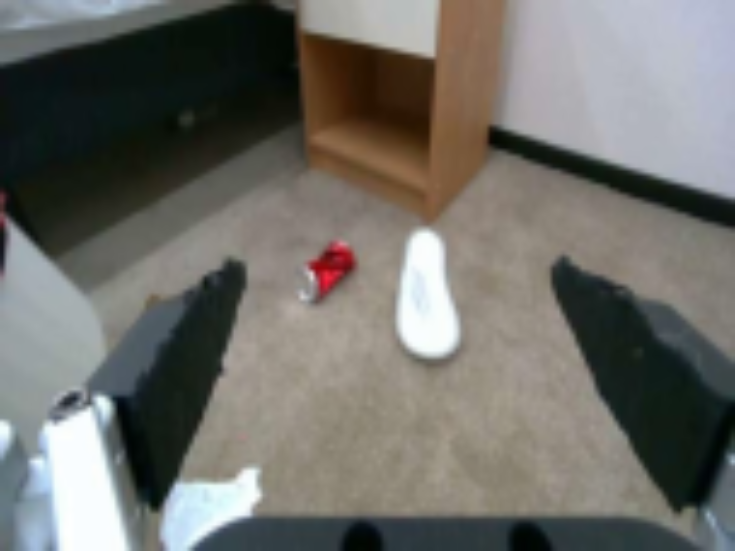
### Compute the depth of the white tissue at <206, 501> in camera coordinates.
Relative to the camera, the white tissue at <206, 501> sits at a depth of 18.1 inches.

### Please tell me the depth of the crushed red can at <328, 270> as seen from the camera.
By my estimate, the crushed red can at <328, 270> is 27.7 inches from the camera.

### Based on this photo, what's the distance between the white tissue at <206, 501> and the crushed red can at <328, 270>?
The crushed red can at <328, 270> lies at a distance from the white tissue at <206, 501> of about 13.8 inches.

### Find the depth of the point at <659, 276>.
The point at <659, 276> has a depth from the camera of 28.6 inches.

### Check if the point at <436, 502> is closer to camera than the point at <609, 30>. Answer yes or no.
yes

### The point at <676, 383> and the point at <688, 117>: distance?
The distance separating the point at <676, 383> and the point at <688, 117> is roughly 39.2 inches.

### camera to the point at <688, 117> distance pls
Looking through the camera, the point at <688, 117> is about 31.5 inches away.

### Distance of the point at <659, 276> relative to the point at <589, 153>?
Between the point at <589, 153> and the point at <659, 276>, the distance is 12.6 inches.

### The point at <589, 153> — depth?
Looking through the camera, the point at <589, 153> is about 37.2 inches away.

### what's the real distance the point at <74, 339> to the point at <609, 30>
A string stretched from the point at <74, 339> to the point at <609, 30> would measure 41.1 inches.

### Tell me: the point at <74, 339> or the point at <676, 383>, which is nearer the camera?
Of the point at <74, 339> and the point at <676, 383>, the shallower in depth is the point at <676, 383>.

